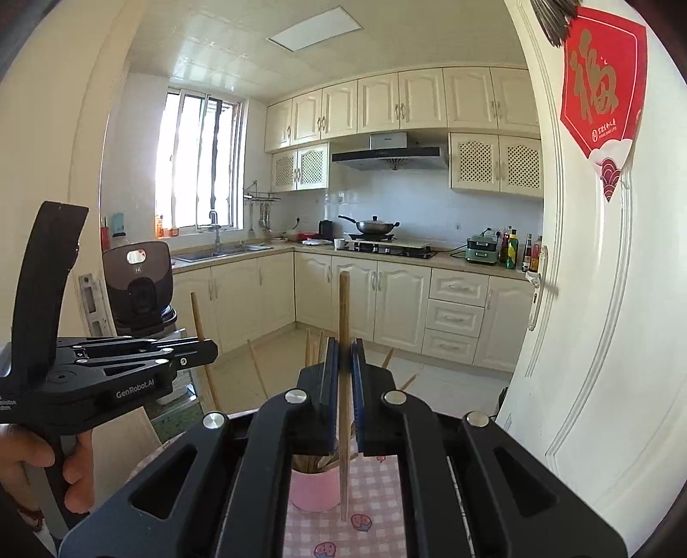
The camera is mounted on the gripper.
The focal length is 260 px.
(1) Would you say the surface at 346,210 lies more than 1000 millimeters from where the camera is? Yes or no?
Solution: Yes.
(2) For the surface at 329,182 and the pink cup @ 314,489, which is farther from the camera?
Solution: The surface at 329,182.
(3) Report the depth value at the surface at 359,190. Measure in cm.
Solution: 246 centimeters.
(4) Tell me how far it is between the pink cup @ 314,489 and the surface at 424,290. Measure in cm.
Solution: 166 centimeters.
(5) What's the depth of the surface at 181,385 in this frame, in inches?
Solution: 34 inches.
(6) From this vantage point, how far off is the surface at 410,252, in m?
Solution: 1.94 meters.
